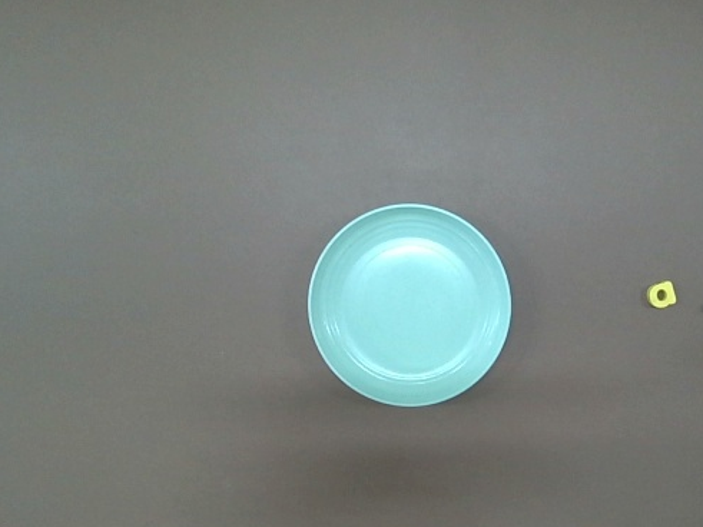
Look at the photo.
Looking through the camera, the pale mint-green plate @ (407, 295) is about 0.554 m away.
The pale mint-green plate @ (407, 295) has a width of 0.197 m.
